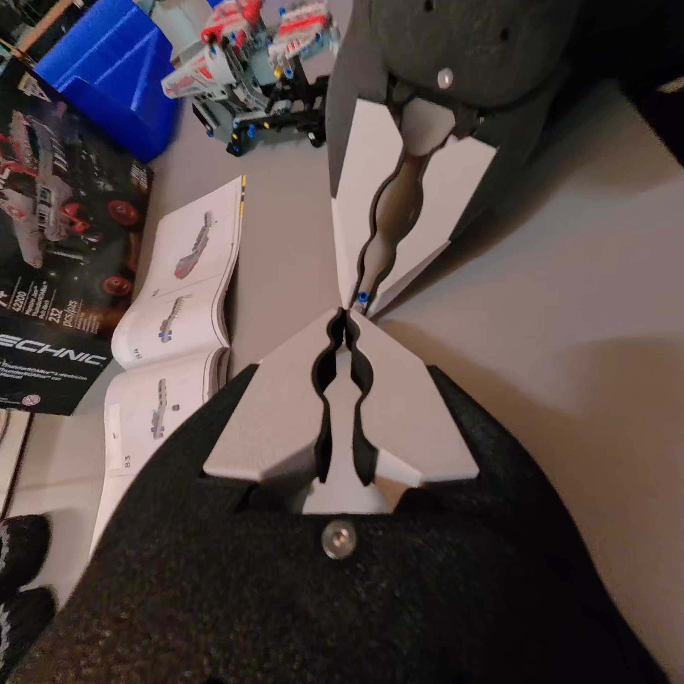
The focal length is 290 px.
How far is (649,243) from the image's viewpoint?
13.8 centimetres

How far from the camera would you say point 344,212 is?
5.79 inches

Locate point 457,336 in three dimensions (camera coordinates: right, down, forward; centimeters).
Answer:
(6.5, -0.3, 16.2)

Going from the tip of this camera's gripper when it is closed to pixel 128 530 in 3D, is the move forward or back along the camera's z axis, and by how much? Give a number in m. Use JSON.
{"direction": "back", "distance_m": 0.098}

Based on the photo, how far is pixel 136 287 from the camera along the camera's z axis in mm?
322

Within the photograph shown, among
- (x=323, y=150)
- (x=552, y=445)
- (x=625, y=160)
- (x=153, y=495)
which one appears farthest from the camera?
(x=323, y=150)

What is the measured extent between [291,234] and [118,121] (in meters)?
0.315

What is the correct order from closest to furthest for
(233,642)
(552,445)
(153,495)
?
(233,642)
(153,495)
(552,445)

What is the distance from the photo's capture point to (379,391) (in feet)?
0.283

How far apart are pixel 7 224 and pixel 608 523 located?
17.14 inches

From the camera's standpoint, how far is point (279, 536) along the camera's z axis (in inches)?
1.98

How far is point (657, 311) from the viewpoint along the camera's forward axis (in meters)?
0.129

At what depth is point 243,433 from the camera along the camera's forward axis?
0.073 m

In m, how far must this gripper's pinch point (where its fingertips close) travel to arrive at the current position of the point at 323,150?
0.194

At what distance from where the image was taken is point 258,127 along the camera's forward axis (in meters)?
0.275

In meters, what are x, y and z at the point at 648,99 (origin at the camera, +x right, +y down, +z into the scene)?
(0.166, -0.132, 0.155)

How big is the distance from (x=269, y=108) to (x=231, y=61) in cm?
3.9

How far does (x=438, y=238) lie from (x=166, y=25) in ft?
2.822

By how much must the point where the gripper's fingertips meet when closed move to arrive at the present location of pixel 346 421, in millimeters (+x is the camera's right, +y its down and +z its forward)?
(3, 63, 21)

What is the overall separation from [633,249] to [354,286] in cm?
13.8

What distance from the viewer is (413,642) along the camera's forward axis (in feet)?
0.130

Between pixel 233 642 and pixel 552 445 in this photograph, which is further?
pixel 552 445

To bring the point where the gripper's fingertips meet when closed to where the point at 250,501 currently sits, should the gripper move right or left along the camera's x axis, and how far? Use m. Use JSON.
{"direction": "left", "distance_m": 0.019}

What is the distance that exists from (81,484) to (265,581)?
319mm

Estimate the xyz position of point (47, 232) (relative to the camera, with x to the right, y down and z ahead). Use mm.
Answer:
(-268, -100, 261)

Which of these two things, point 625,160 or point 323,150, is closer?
point 625,160

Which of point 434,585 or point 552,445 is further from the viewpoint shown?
point 552,445
